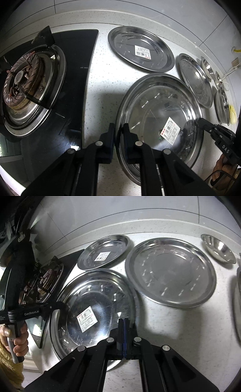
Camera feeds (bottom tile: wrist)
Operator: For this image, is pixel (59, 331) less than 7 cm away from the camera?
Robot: no
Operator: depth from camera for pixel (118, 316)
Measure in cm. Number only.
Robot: 13.6
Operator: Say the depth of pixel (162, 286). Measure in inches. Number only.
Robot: 5.2
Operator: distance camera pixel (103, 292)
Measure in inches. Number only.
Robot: 6.6
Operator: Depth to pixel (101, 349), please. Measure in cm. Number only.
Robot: 6.6
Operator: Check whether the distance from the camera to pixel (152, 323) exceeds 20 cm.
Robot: no
